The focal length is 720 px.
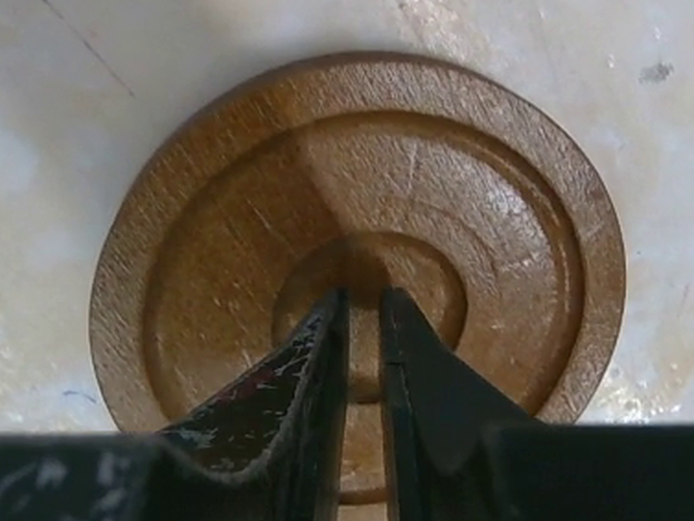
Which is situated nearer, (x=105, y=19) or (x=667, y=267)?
(x=105, y=19)

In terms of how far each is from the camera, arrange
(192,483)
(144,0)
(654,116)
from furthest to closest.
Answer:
(654,116)
(144,0)
(192,483)

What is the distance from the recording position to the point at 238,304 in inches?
5.87

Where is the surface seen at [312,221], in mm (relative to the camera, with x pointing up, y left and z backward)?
(8, 7, -143)

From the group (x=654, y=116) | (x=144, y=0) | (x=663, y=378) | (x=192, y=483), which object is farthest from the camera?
(x=663, y=378)

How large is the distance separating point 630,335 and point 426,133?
76mm

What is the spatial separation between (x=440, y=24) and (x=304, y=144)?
1.37 inches

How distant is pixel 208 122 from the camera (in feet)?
0.431

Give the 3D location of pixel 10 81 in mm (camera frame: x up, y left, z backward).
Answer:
(32, 60, -128)

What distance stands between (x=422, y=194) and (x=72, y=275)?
0.071m

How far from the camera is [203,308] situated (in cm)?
14.8

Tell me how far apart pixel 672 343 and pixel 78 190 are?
14.0 cm

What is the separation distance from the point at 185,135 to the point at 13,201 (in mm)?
36

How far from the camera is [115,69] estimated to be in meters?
0.130

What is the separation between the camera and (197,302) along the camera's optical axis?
147 mm

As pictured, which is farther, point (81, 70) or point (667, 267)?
point (667, 267)

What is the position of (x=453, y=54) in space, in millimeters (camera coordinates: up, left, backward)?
(40, -21, -137)

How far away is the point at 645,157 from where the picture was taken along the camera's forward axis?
0.500ft

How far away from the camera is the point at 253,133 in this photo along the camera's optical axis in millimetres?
133

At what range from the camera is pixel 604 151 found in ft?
0.494

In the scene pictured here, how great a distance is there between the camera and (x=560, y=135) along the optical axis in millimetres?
141

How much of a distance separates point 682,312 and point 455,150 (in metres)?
0.076
